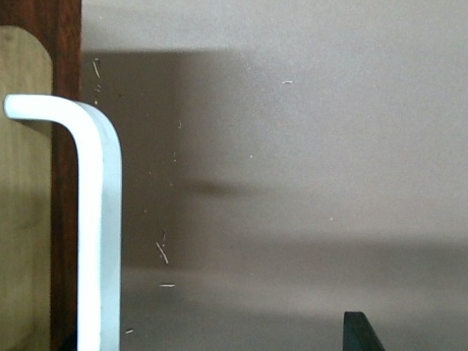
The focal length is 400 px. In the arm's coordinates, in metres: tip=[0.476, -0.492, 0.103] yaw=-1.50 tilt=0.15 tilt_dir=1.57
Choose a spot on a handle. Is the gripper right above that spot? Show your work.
Handle: pixel (93, 132)
Spot straight below the gripper: (262, 249)
Error right in the image ≈ -0.026 m
Error up in the image ≈ 0.078 m
Image right, in the arm's axes = (cos(yaw), sin(yaw)) = (cos(-1.50), sin(-1.50)) = (0.071, -0.997)
Image up, in the arm's axes = (-sin(yaw), cos(yaw)) = (0.997, 0.071)
Move = error right * image right + error up * image up = -0.026 * (0.071, -0.997) + 0.078 * (0.997, 0.071) = (0.076, 0.031) m
Target = tip + move = (0.476, -0.492) + (0.076, 0.031) = (0.552, -0.461) m
Length of the move = sqrt(0.076^2 + 0.031^2) = 0.082 m
Lined up (within 0.02 m)? 0.082 >= 0.02, so no
